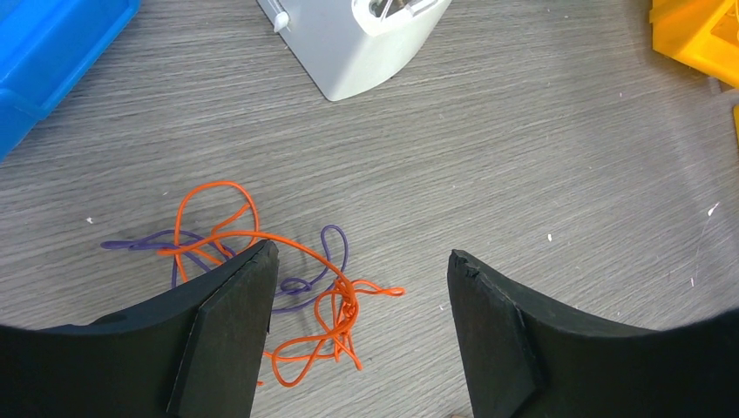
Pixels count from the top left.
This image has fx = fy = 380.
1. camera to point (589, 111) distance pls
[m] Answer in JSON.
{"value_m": 0.337}
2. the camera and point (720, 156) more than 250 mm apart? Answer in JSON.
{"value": true}
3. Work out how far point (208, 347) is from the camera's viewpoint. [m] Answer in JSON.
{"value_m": 0.086}
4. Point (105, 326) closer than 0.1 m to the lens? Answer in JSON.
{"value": true}
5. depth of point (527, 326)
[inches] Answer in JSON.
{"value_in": 3.0}
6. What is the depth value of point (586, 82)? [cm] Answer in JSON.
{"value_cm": 34.0}
